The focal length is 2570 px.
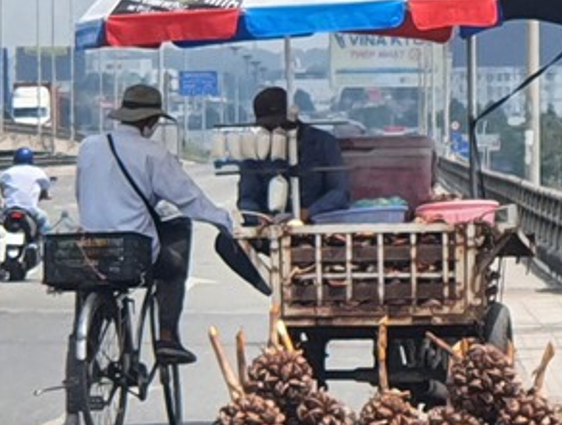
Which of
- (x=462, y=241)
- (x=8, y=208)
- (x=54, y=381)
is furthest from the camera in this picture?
(x=8, y=208)

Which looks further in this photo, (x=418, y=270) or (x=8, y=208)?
(x=8, y=208)

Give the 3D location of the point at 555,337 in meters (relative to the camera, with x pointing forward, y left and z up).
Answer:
(19.76, -2.11, -0.97)

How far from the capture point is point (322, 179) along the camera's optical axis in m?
13.0

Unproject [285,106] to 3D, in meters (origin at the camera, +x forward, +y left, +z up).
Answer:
(13.01, -0.02, 0.54)

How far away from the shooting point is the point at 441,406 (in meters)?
12.7

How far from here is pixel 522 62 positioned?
48.7 m

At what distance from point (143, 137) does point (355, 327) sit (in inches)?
60.8

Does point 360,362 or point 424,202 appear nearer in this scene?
point 424,202

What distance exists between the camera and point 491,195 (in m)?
36.0

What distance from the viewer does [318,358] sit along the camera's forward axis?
12.7 metres

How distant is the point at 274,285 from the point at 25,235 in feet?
52.4

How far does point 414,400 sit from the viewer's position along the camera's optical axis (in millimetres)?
13420

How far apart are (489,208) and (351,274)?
864 mm

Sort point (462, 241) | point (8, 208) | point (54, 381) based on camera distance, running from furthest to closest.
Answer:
1. point (8, 208)
2. point (54, 381)
3. point (462, 241)

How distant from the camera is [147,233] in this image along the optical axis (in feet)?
41.5

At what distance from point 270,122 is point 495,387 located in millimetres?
2057

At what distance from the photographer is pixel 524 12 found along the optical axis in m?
15.0

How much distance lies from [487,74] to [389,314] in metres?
42.8

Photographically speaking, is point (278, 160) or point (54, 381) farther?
point (54, 381)

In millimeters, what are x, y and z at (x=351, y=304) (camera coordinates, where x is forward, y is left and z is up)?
(12146, -332, -436)

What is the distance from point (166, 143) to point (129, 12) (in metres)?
0.90

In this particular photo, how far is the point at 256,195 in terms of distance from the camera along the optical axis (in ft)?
42.8
